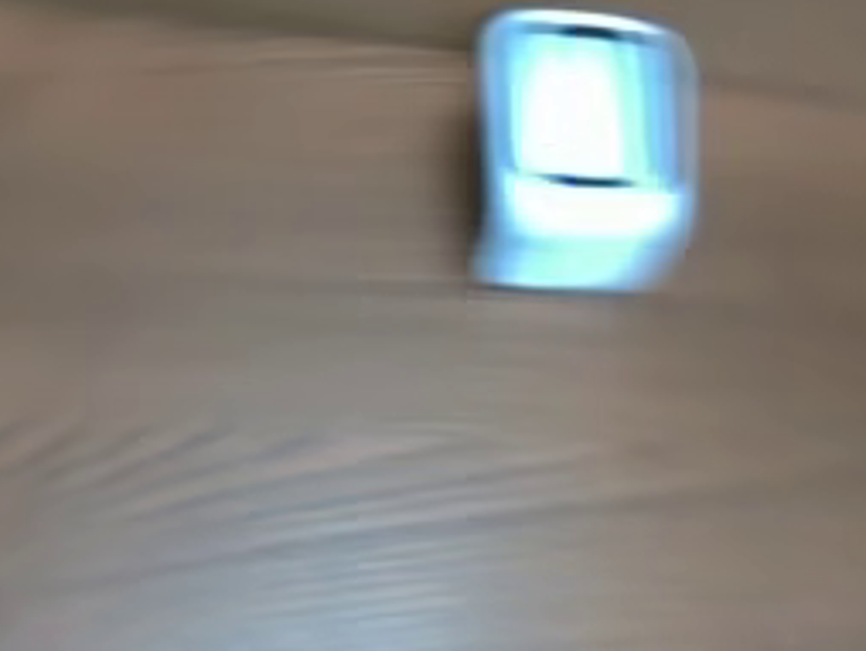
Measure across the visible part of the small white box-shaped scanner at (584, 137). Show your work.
Real size ~ 13.9 cm
Endpoints: (584, 15), (584, 288)
Apparent size = 288 - 15 = 273 px
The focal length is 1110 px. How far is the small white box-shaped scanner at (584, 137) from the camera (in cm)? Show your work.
Distance from the camera = focal length * real size / apparent size = 1110 * 13.9 / 273 = 56.5 cm
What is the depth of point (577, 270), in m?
0.597
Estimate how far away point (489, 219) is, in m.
0.581
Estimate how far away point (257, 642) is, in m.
0.506
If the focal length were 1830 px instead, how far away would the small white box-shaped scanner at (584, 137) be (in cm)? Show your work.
Distance from the camera = focal length * real size / apparent size = 1830 * 13.9 / 273 = 93.2 cm
